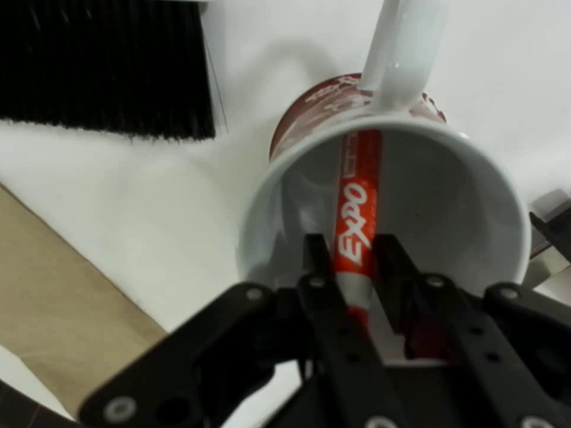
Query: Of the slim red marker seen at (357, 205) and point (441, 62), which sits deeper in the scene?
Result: point (441, 62)
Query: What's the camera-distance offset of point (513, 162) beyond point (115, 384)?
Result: roughly 127 mm
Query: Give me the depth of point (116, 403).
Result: roughly 81 mm
